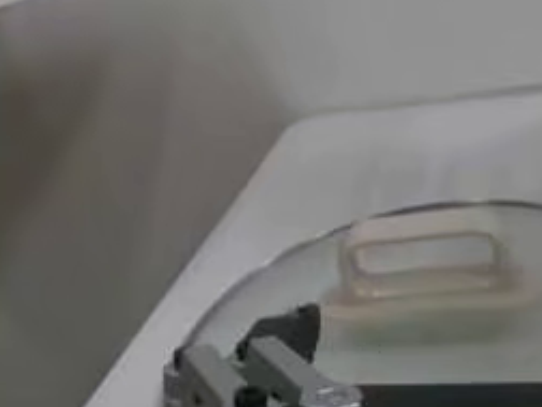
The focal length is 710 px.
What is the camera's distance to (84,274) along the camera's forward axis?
91.9 cm

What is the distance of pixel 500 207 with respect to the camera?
1.561 ft

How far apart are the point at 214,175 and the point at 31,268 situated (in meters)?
0.274

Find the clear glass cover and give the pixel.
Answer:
[452,283]

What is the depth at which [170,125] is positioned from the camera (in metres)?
0.800

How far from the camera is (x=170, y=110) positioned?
2.596 feet

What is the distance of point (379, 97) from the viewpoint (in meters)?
0.722

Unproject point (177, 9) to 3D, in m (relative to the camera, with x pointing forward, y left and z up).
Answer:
(0.739, 0.091, 0.196)

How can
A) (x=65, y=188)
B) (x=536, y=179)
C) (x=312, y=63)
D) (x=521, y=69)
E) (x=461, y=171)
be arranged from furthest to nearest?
(x=65, y=188)
(x=312, y=63)
(x=521, y=69)
(x=461, y=171)
(x=536, y=179)

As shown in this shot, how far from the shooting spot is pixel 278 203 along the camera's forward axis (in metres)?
0.575

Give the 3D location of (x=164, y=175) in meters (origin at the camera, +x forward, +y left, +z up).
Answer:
(0.829, 0.113, 0.032)

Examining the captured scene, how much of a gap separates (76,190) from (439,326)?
582 millimetres

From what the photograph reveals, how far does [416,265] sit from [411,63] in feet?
1.237

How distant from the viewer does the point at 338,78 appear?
725mm

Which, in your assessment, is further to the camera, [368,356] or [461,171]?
[461,171]

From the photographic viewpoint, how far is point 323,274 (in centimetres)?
45.6

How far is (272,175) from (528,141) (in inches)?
8.78

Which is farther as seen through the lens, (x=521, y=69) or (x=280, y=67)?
(x=280, y=67)
